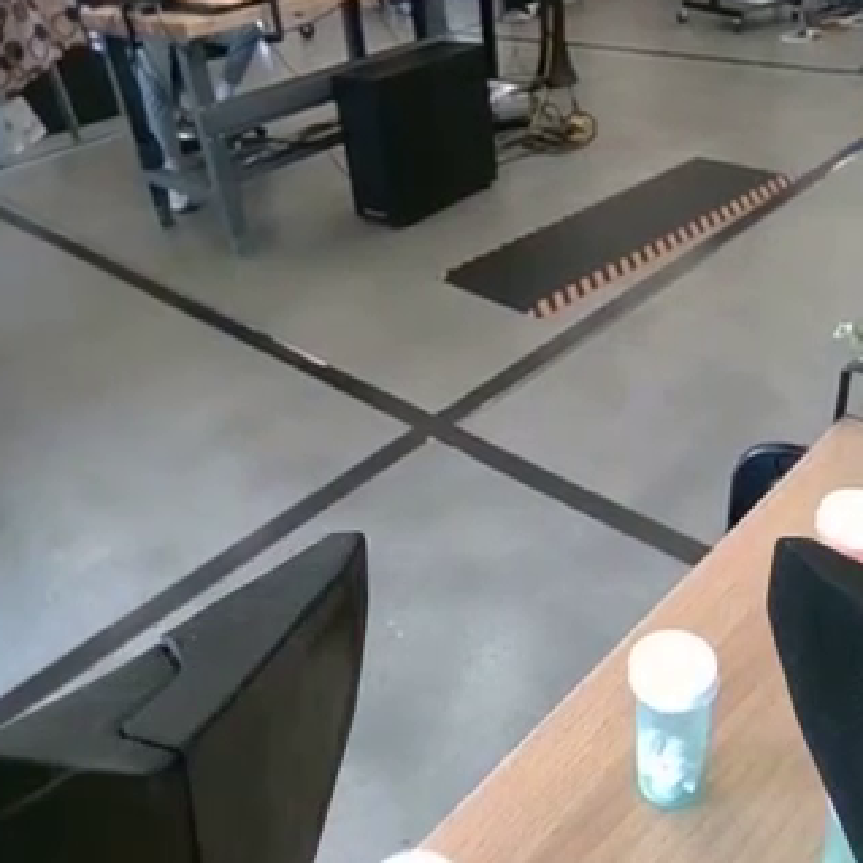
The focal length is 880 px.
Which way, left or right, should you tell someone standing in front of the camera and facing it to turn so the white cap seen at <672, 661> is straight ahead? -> left
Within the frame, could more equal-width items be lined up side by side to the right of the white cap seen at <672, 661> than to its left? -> no
